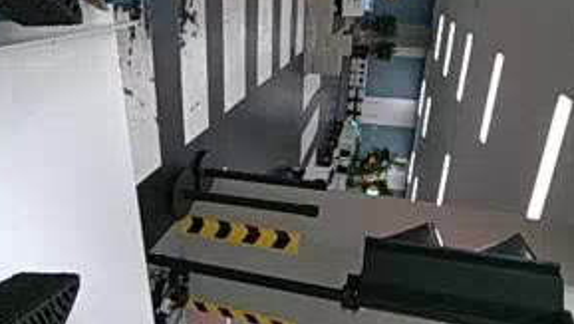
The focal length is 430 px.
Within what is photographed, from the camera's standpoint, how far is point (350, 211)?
3.08 meters

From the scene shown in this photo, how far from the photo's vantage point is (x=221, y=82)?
3272 millimetres

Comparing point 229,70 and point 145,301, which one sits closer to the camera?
point 145,301

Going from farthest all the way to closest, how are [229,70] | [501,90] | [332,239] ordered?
[501,90] > [229,70] > [332,239]

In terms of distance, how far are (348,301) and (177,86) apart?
1.56 meters

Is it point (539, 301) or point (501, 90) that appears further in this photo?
point (501, 90)

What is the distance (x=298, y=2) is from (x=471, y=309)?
4.86 metres

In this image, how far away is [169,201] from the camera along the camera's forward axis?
2640 millimetres

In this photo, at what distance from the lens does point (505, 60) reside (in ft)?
18.94

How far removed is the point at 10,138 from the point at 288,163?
598.3 centimetres

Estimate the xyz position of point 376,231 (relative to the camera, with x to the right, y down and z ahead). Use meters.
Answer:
(0.564, 0.445, 2.852)

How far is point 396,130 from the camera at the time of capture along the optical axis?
15106 millimetres

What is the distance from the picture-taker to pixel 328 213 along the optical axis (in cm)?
304.7

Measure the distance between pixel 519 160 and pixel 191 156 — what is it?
12.106ft

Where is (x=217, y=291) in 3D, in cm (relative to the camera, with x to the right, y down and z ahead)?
(-47.8, 88.0, 292.7)

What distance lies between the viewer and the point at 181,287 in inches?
111.18

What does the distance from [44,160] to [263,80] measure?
157.03 inches

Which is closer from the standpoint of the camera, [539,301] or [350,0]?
[539,301]

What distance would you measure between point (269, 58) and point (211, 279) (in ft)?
8.32

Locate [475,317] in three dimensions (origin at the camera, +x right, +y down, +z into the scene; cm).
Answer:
(69.4, 57.5, 168.8)

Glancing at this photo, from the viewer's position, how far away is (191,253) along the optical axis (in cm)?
288.5

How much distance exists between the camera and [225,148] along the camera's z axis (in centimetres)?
353.5

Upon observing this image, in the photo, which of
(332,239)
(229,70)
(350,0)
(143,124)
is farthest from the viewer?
(350,0)
